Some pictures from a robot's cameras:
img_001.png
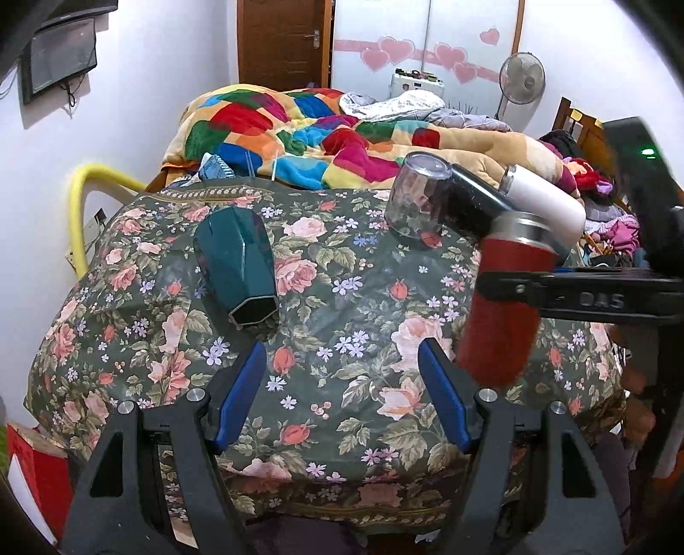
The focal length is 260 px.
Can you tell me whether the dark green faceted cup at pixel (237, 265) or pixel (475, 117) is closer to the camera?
the dark green faceted cup at pixel (237, 265)
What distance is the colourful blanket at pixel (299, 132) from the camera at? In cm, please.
71.7 cm
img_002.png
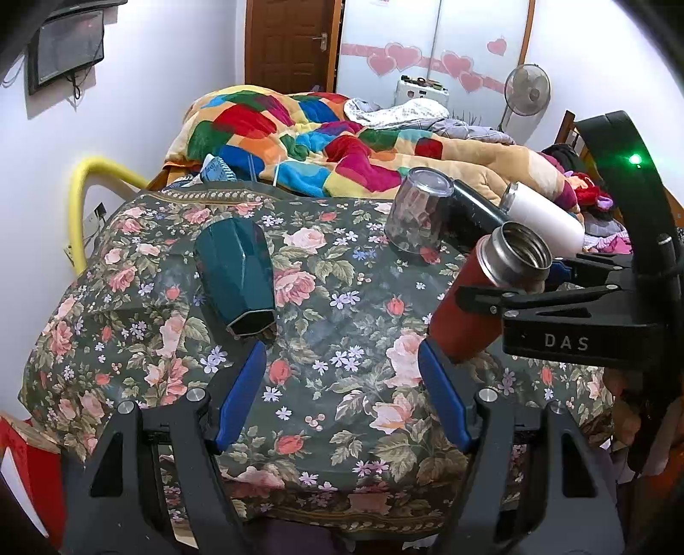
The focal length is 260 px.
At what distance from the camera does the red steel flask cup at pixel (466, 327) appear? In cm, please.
17.4 cm
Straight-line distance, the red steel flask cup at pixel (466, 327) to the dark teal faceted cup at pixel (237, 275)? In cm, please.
17.6 cm
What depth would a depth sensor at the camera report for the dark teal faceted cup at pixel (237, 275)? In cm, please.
19.3 cm
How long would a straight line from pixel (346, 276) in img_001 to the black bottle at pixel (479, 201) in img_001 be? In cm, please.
18.2 cm
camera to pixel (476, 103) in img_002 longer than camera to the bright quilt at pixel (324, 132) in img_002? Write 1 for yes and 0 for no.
1
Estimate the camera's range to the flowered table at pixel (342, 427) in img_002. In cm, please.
18.0 cm
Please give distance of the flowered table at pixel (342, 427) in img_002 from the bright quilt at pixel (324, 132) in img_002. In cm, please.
79.7 cm
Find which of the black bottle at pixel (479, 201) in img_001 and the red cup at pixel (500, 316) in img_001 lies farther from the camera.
the black bottle
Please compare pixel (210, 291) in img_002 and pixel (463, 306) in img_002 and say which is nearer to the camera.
pixel (463, 306) in img_002
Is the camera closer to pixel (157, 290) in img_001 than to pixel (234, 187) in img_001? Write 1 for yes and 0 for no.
1
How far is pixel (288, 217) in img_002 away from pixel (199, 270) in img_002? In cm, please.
15.3 cm
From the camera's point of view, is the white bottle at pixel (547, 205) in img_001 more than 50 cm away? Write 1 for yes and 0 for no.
0
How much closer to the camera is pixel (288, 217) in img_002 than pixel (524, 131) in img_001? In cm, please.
114.3 cm
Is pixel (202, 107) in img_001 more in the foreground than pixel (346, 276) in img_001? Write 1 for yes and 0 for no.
0
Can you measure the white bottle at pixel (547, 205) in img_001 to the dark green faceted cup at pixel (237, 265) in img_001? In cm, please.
37.1 cm
